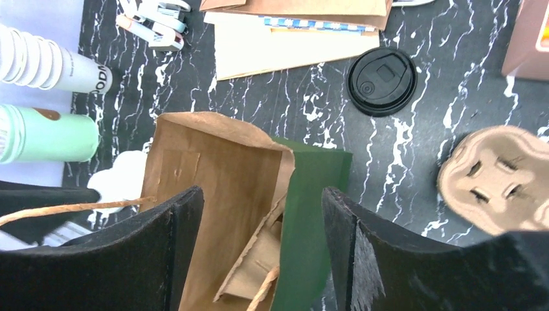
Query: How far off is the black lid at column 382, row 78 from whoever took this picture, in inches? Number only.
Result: 14.1
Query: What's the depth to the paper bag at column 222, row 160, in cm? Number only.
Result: 29.3
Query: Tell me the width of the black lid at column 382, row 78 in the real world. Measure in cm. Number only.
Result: 8.7
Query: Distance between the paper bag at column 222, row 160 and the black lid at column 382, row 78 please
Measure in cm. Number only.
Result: 22.9
